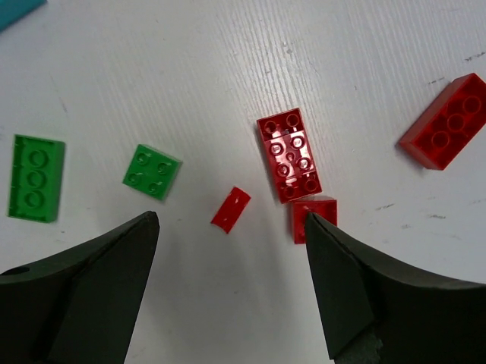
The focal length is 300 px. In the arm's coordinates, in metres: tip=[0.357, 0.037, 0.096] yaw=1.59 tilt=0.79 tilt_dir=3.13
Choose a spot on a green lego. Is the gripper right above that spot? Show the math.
Green lego: at (38, 157)
Spot straight below the gripper: (231, 198)
Error right in the picture: about -0.147 m
Error up in the picture: about 0.030 m
Picture right, in the arm's axes = (cos(yaw), sin(yaw)) = (cos(1.59), sin(1.59)) = (-0.019, 1.000)
Picture up, in the arm's axes = (-sin(yaw), cos(yaw)) = (-1.000, -0.019)
Move = error right * picture right + error up * picture up = -0.147 * (-0.019, 1.000) + 0.030 * (-1.000, -0.019) = (-0.027, -0.148) m
New position = tip + move = (0.357, 0.037) + (-0.027, -0.148) = (0.330, -0.111) m
Length of the move = sqrt((-0.027)^2 + (-0.148)^2) = 0.150 m
Lined up (within 0.02 m)? 0.150 >= 0.02, so no
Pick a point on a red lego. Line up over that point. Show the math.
Red lego: at (454, 117)
Spot straight below the gripper: (231, 198)
Error right in the picture: about 0.158 m
Error up in the picture: about 0.061 m
Picture right, in the arm's axes = (cos(yaw), sin(yaw)) = (cos(1.59), sin(1.59)) = (-0.019, 1.000)
Picture up, in the arm's axes = (-sin(yaw), cos(yaw)) = (-1.000, -0.019)
Move = error right * picture right + error up * picture up = 0.158 * (-0.019, 1.000) + 0.061 * (-1.000, -0.019) = (-0.064, 0.157) m
New position = tip + move = (0.357, 0.037) + (-0.064, 0.157) = (0.293, 0.194) m
Length of the move = sqrt((-0.064)^2 + 0.157^2) = 0.170 m
Lined up before moving (within 0.02 m)? 0.170 >= 0.02, so no
